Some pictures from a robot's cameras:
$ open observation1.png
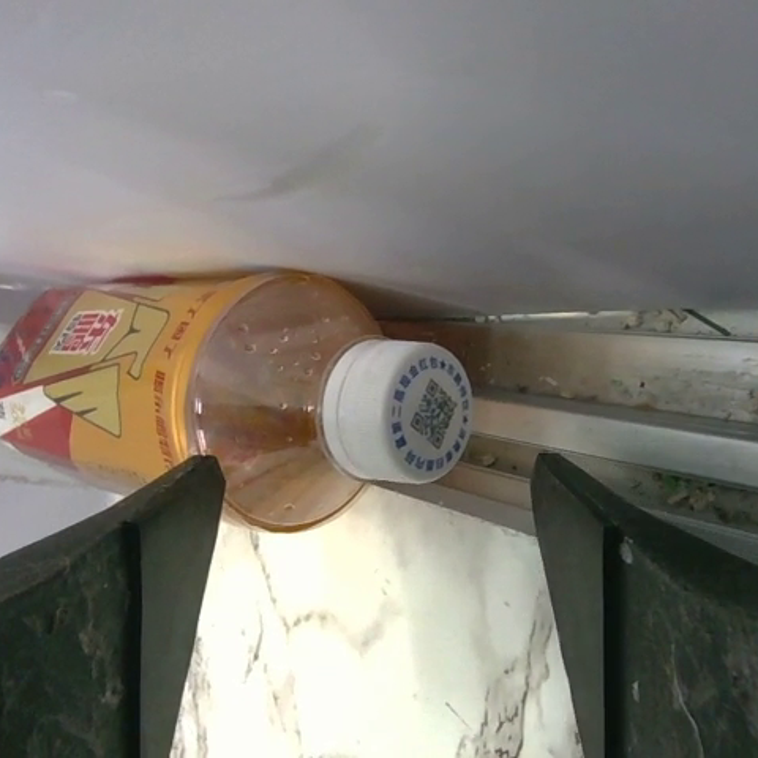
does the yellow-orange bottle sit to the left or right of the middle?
left
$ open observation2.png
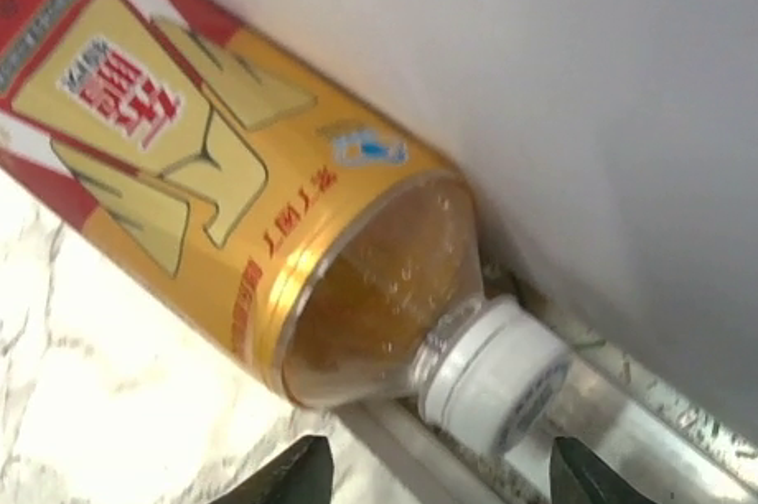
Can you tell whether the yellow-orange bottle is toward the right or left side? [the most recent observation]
left
